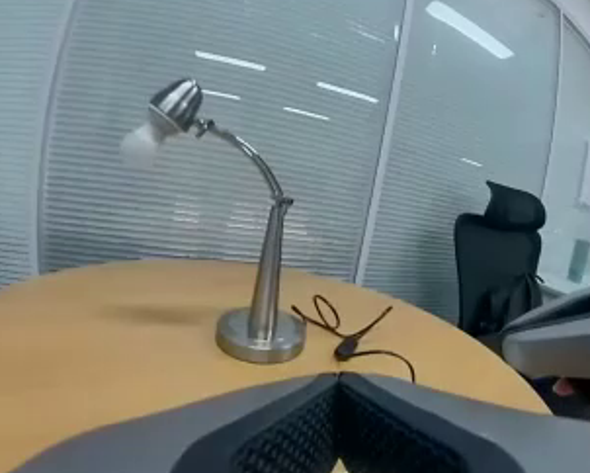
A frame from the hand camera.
(1) Can you tell how far the spot at pixel (231, 298) is from the camera? Answer in cm. No need to be exact. Don't use digits.
Solution: Sixty-five centimetres
(2) Tell me which of the spot at pixel (348, 143) and the spot at pixel (127, 331) sits nearer to the lens.
Solution: The spot at pixel (127, 331)
(3) What's the depth of the spot at pixel (551, 57) in this frame? Answer in cm. No need to be exact. Don't use digits.
Solution: One hundred twelve centimetres
